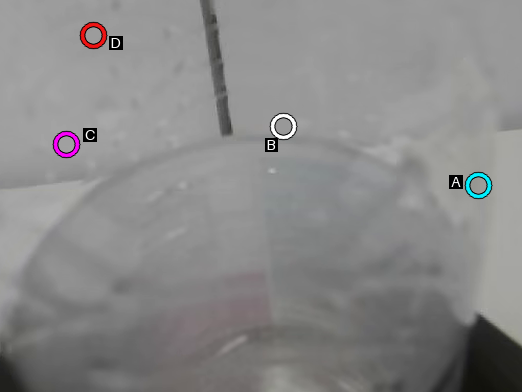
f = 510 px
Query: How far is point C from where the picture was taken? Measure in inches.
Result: Looks like 13.8 inches.
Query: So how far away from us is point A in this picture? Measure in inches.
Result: The camera is 11.6 inches from point A.
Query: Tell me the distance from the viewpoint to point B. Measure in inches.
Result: Point B sits about 13.6 inches away.
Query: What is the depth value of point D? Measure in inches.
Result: Roughly 12.0 inches from the viewpoint.
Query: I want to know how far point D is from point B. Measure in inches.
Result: My estimate is 5.2 inches.
